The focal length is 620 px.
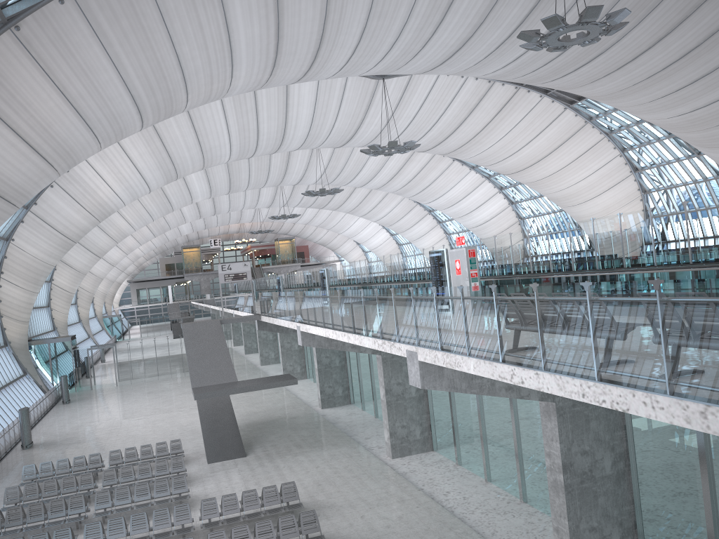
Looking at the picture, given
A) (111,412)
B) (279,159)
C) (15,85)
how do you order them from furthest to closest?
(279,159) → (111,412) → (15,85)

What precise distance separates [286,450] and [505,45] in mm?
21886

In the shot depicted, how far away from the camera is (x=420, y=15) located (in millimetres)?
27107

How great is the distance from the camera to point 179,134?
39.9 m

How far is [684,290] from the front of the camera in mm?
5329

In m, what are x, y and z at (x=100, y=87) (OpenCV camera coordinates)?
(-9.56, -6.71, 22.93)

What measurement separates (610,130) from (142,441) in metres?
39.9

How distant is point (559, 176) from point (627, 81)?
1822 cm

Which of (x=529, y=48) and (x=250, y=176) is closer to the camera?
(x=529, y=48)

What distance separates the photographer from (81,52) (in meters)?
21.3

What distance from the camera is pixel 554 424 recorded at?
1213 cm

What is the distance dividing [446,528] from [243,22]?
19.2m

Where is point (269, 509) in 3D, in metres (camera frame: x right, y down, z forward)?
(-2.55, 6.82, 17.70)

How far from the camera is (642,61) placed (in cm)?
3263

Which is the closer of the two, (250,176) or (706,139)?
(706,139)

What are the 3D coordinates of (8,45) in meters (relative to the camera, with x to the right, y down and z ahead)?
(-11.13, -7.08, 19.71)

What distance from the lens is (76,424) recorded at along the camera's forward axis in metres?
33.0

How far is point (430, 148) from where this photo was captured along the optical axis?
51944mm

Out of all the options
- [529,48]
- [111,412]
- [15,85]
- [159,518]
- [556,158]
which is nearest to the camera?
[159,518]

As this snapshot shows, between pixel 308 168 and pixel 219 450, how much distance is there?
141 feet

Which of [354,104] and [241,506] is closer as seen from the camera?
[241,506]

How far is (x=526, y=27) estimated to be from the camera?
2946 cm

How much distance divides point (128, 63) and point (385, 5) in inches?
416
